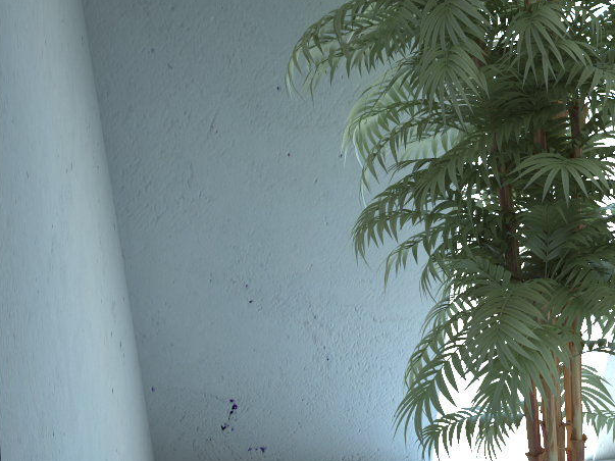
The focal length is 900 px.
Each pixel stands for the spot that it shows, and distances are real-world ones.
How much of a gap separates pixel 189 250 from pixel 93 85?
0.64 m

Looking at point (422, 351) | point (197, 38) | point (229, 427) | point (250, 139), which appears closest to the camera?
point (422, 351)

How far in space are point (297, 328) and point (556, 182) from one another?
159 centimetres

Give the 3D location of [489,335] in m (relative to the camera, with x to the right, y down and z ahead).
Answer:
(0.31, 0.18, 1.51)

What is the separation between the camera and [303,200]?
294 cm

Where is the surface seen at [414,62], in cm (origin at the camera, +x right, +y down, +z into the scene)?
(24, -37, 199)

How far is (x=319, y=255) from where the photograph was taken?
3.07m

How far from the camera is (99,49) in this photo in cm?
262

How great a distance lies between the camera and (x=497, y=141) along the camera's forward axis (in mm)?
1767

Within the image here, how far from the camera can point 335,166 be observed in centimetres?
288

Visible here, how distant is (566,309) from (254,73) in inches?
52.2

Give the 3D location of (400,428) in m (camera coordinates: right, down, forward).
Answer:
(0.37, 0.79, 3.57)

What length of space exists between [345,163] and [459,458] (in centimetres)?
167

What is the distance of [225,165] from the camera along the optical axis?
285 cm

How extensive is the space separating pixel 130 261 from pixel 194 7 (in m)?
0.89

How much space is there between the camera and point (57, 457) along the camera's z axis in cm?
187

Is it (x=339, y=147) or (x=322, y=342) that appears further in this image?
(x=322, y=342)

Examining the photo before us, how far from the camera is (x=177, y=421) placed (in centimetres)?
344

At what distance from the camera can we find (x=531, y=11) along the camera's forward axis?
1.86 m

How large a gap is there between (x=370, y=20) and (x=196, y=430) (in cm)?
185

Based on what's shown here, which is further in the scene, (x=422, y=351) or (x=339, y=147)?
(x=339, y=147)

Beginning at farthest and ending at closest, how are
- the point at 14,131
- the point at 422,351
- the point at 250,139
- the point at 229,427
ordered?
the point at 229,427
the point at 250,139
the point at 422,351
the point at 14,131

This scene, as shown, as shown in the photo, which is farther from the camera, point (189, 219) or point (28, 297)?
point (189, 219)
